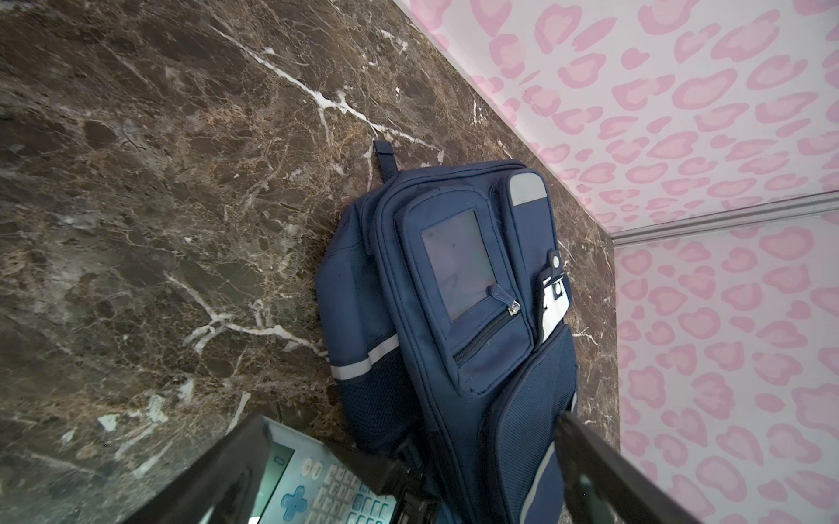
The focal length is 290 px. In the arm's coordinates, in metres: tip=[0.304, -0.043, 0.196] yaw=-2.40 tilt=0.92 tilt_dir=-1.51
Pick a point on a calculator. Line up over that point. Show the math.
Calculator: pixel (310, 492)
Where the gripper would land: (257, 368)
Gap right in the image ≈ 0.042 m
Gap up in the image ≈ -0.090 m
Image right, in the arm's axes = (cos(yaw), sin(yaw)) = (cos(-2.40), sin(-2.40)) = (-0.737, -0.675)
Image up, in the arm's axes = (-sin(yaw), cos(yaw)) = (0.675, -0.737)
Move = gap right · image right + gap up · image up = 0.042 · (-0.737, -0.675) + (-0.090) · (0.675, -0.737) = (-0.092, 0.038) m
Target = tip + move = (0.304, -0.043) + (-0.092, 0.038) = (0.212, -0.005) m
Length of the move = √((-0.092)² + 0.038²) = 0.100 m
Lined up before moving (within 0.02 m)? 0.100 ≥ 0.02, so no
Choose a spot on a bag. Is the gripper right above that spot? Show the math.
Bag: pixel (441, 280)
Where the gripper would land: (257, 368)
Gap right in the image ≈ 0.122 m
Gap up in the image ≈ 0.066 m
Image right, in the arm's axes = (cos(yaw), sin(yaw)) = (cos(-2.40), sin(-2.40)) = (-0.737, -0.675)
Image up, in the arm's axes = (-sin(yaw), cos(yaw)) = (0.675, -0.737)
Move = gap right · image right + gap up · image up = 0.122 · (-0.737, -0.675) + 0.066 · (0.675, -0.737) = (-0.045, -0.131) m
Target = tip + move = (0.304, -0.043) + (-0.045, -0.131) = (0.259, -0.174) m
Length of the move = √((-0.045)² + (-0.131)²) = 0.139 m
Lined up (within 0.02 m)? 0.139 ≥ 0.02, so no
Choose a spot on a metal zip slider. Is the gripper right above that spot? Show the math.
Metal zip slider: pixel (496, 290)
Where the gripper would land: (257, 368)
Gap right in the image ≈ 0.190 m
Gap up in the image ≈ 0.062 m
Image right, in the arm's axes = (cos(yaw), sin(yaw)) = (cos(-2.40), sin(-2.40)) = (-0.737, -0.675)
Image up, in the arm's axes = (-sin(yaw), cos(yaw)) = (0.675, -0.737)
Move = gap right · image right + gap up · image up = 0.190 · (-0.737, -0.675) + 0.062 · (0.675, -0.737) = (-0.098, -0.174) m
Target = tip + move = (0.304, -0.043) + (-0.098, -0.174) = (0.206, -0.217) m
Length of the move = √((-0.098)² + (-0.174)²) = 0.200 m
Lined up (within 0.02 m)? 0.200 ≥ 0.02, so no
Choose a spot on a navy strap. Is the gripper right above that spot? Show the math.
Navy strap: pixel (383, 146)
Where the gripper would land: (257, 368)
Gap right in the image ≈ 0.114 m
Gap up in the image ≈ 0.224 m
Image right, in the arm's axes = (cos(yaw), sin(yaw)) = (cos(-2.40), sin(-2.40)) = (-0.737, -0.675)
Image up, in the arm's axes = (-sin(yaw), cos(yaw)) = (0.675, -0.737)
Move = gap right · image right + gap up · image up = 0.114 · (-0.737, -0.675) + 0.224 · (0.675, -0.737) = (0.067, -0.242) m
Target = tip + move = (0.304, -0.043) + (0.067, -0.242) = (0.371, -0.285) m
Length of the move = √(0.067² + (-0.242)²) = 0.251 m
Lined up (within 0.02 m)? 0.251 ≥ 0.02, so no
